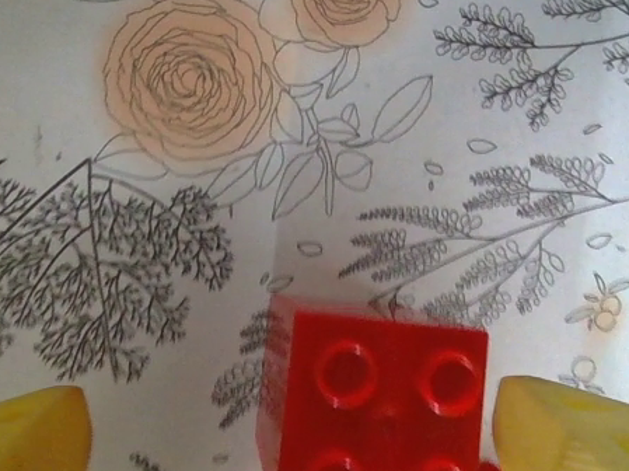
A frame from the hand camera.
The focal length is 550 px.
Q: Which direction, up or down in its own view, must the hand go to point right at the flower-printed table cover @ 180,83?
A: Up
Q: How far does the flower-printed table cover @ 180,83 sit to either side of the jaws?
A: Left 2.5 cm
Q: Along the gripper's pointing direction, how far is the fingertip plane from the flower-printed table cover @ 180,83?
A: 5.3 cm
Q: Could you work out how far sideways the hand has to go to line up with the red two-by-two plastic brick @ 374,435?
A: Right 1.3 cm
